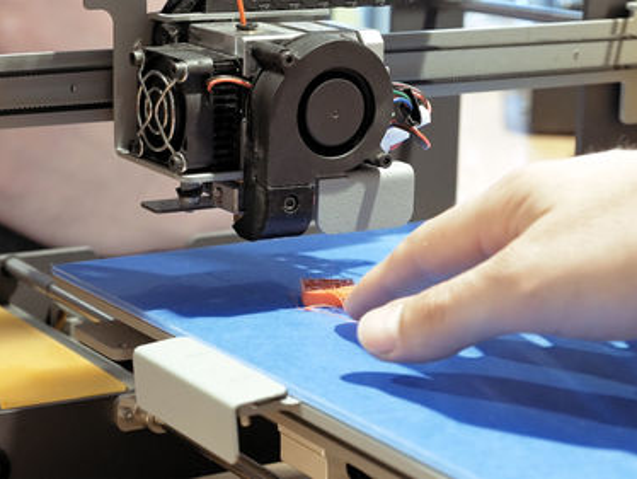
(1) Compare the depth of point (286,111) and point (619,94). Which is farther?
Solution: point (619,94)
(2) Which is the more distant of the white plastic part seen at (200,391) and point (375,184)?
Solution: point (375,184)
(3) how far away is point (276,80) from the camera in this shot
(in centimetres) Number only.
Solution: 107.2
